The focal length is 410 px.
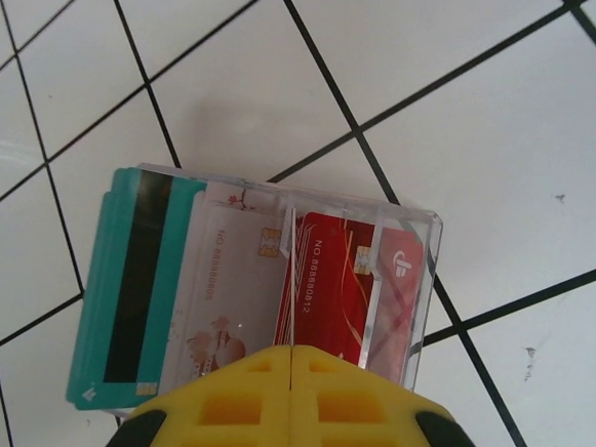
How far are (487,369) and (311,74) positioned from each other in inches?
6.27

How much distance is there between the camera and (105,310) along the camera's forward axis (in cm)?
15.4

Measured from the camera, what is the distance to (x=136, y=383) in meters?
0.15

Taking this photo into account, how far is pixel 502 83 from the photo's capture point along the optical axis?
175mm

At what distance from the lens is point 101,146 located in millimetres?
261

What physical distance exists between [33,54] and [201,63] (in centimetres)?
15.8

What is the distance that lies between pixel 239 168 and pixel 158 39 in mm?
107

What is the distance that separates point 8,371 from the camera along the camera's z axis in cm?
27.7

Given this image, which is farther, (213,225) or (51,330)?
(51,330)

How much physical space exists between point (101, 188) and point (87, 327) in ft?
0.43

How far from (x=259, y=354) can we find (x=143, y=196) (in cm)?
9.6

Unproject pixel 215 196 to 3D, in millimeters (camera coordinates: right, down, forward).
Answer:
(-31, -10, 152)

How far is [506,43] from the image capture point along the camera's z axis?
17.5 centimetres

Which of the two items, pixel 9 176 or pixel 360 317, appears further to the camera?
pixel 9 176

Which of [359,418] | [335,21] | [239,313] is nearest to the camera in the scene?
[359,418]

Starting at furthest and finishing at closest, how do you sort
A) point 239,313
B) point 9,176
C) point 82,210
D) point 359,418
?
point 9,176 > point 82,210 > point 239,313 > point 359,418

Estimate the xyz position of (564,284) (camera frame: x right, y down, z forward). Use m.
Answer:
(0.104, 0.024, 0.161)

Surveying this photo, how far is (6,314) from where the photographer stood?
283 mm

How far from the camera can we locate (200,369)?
0.15m

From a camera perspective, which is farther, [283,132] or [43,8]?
[43,8]

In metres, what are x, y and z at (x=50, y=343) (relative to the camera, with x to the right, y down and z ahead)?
(-0.164, 0.080, 0.263)

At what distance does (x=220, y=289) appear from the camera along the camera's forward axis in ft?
0.49

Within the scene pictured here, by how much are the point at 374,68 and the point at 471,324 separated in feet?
0.41
